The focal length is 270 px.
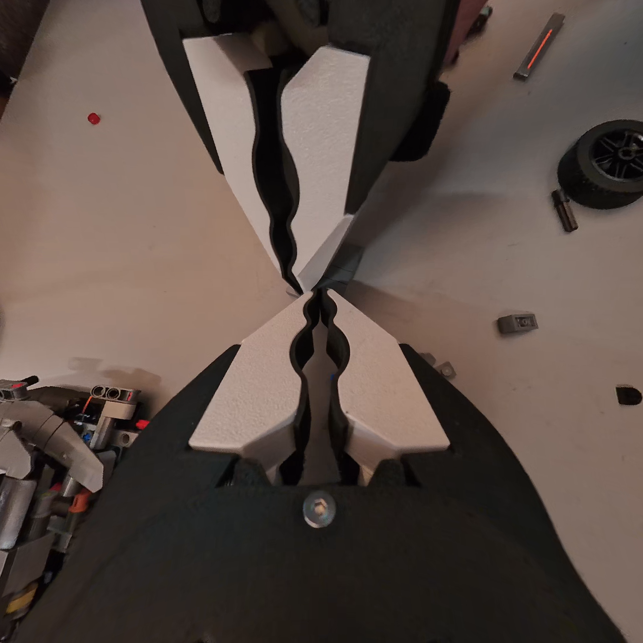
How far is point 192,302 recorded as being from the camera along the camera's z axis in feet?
0.564

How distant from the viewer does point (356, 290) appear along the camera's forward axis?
157 mm

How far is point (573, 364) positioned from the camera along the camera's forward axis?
0.133 metres

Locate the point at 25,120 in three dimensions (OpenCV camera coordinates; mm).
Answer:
(-249, -169, 227)

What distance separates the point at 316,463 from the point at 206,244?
0.150 m

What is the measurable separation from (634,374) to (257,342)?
0.577 feet

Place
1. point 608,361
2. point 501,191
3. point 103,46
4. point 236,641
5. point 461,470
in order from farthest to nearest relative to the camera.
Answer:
point 103,46 → point 501,191 → point 608,361 → point 461,470 → point 236,641

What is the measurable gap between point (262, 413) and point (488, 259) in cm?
14.5

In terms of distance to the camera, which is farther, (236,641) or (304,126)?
(304,126)

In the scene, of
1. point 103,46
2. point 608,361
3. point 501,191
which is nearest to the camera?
point 608,361

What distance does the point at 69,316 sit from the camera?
0.602 ft

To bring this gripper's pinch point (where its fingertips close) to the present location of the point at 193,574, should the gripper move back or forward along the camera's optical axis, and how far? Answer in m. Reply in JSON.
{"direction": "back", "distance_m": 0.110}

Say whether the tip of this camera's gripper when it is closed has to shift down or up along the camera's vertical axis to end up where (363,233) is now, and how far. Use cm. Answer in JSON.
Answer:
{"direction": "up", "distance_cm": 3.7}

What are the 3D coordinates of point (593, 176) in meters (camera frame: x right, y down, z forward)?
(0.135, -0.072, 0.134)

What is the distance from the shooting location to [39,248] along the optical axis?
7.83 inches

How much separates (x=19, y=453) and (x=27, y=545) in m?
0.035

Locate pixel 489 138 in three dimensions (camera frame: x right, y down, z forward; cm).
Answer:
(10.1, -11.0, 16.2)

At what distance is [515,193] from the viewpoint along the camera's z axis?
6.04 inches

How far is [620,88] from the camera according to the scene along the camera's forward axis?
155mm

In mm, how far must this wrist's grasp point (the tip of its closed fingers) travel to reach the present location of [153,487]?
113

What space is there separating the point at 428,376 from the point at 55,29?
0.422 m

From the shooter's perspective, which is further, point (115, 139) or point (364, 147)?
point (115, 139)

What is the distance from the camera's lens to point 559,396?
0.431 feet

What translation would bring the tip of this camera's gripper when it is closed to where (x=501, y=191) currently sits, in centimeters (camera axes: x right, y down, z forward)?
(10.3, -5.9, 0.3)

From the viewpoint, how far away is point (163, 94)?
0.209 meters

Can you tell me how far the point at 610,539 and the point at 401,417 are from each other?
136 millimetres
